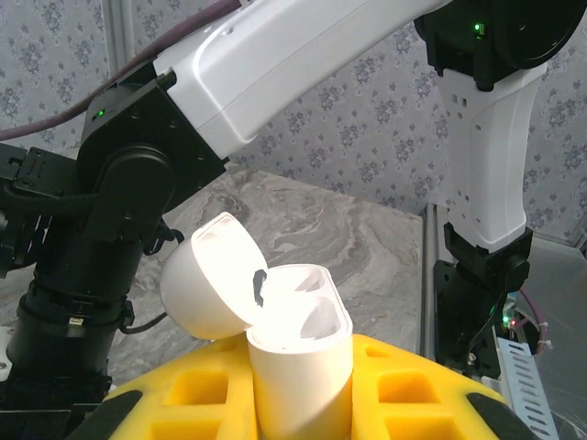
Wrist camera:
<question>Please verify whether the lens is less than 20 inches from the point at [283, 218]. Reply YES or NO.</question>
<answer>NO</answer>
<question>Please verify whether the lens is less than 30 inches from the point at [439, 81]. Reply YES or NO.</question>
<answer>YES</answer>
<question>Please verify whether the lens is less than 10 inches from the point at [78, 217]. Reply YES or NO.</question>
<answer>YES</answer>
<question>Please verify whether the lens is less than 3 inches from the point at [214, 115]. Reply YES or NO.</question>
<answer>NO</answer>
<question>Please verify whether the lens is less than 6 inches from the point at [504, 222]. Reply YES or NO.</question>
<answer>NO</answer>
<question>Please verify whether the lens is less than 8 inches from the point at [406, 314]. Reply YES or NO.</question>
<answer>NO</answer>
